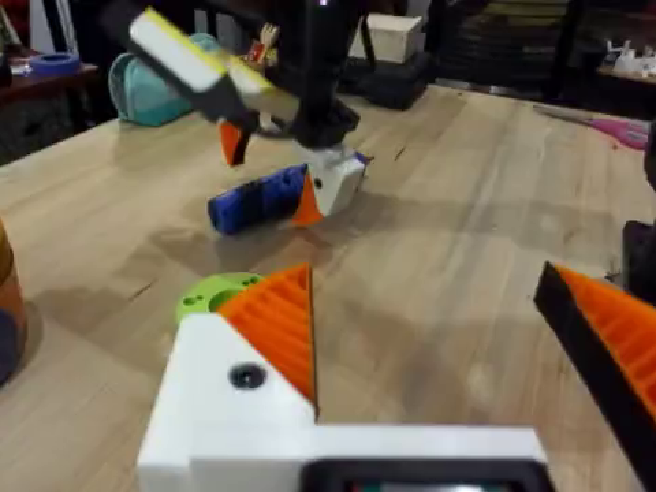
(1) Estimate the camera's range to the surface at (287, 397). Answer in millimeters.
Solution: 106 mm.
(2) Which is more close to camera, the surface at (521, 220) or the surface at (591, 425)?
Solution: The surface at (591, 425).
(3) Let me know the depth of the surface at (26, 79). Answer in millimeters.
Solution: 1190 mm.
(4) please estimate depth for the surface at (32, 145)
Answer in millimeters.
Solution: 2603 mm.
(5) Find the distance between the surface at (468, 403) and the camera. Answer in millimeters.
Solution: 355 mm.
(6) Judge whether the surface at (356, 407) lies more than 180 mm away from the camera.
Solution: Yes.
